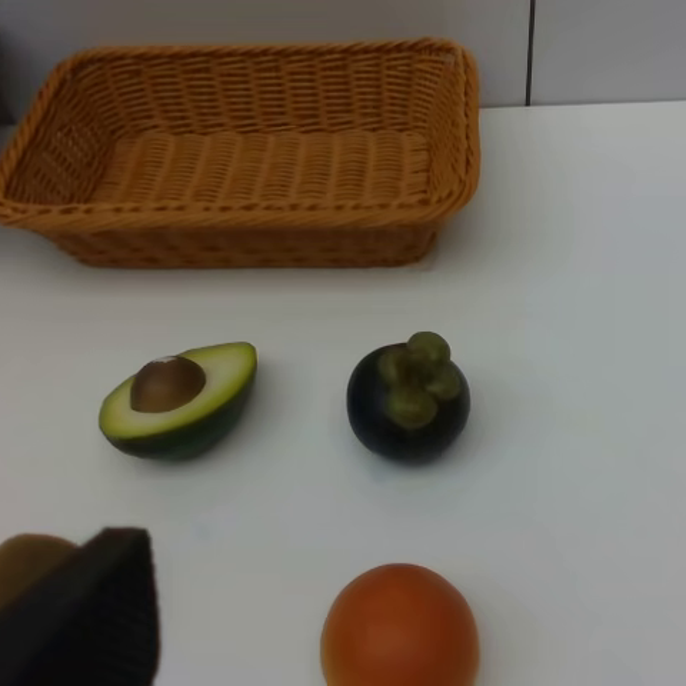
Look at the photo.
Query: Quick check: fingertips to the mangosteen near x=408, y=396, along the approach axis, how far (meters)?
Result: approximately 0.274 meters
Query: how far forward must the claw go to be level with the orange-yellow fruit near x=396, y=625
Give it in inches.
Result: approximately 6.6 inches
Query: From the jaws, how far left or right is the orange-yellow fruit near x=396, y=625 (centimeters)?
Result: left by 1.1 centimeters
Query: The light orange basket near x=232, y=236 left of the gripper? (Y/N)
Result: Y
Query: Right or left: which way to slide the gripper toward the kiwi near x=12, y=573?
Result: left
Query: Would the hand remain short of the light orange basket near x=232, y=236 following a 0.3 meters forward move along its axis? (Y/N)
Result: Y
